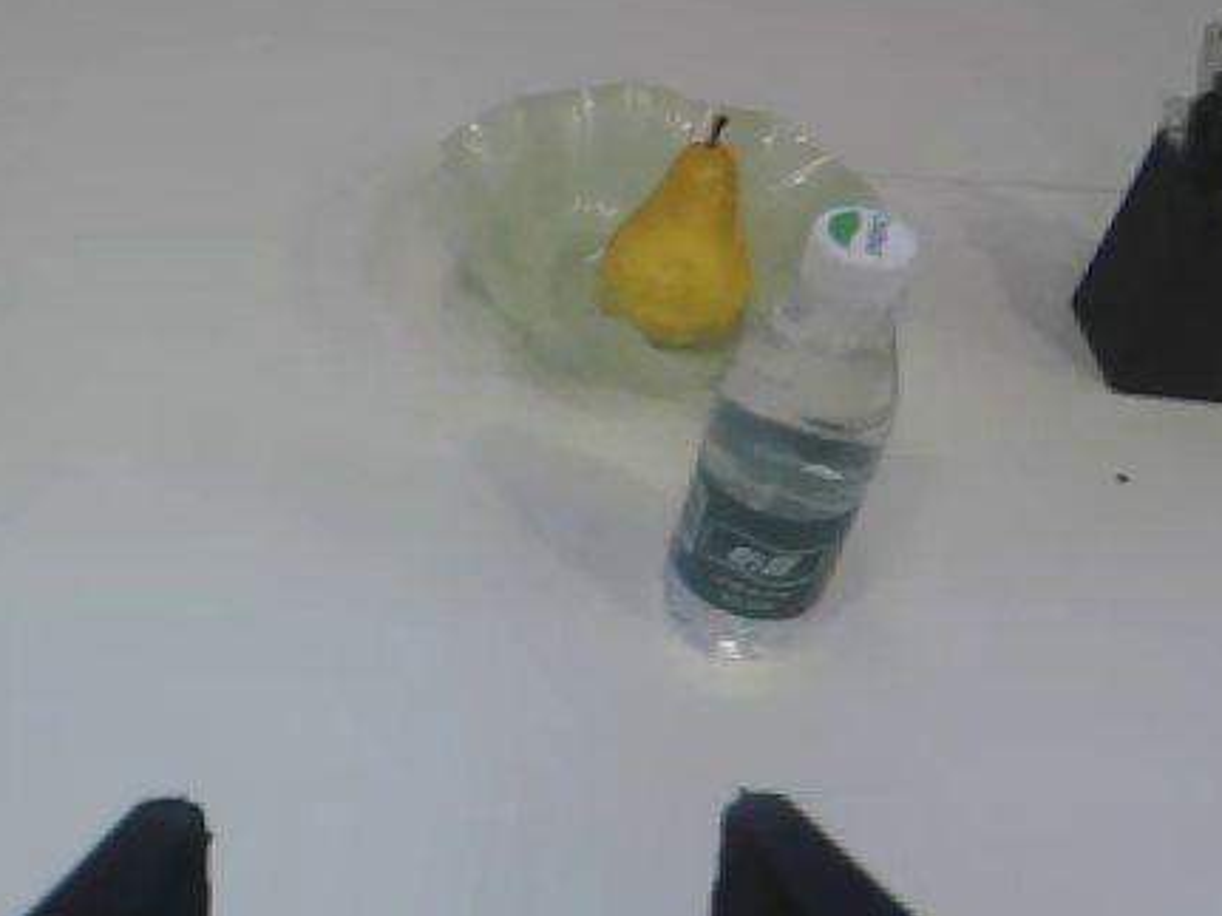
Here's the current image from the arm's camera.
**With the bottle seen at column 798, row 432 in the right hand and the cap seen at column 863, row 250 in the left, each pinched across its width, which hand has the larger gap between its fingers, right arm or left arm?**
right arm

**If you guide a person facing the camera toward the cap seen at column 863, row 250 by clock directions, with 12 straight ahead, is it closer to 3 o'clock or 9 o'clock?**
9 o'clock

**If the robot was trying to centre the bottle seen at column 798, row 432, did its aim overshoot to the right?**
no

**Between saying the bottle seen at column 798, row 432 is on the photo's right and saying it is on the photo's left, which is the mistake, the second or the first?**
the second

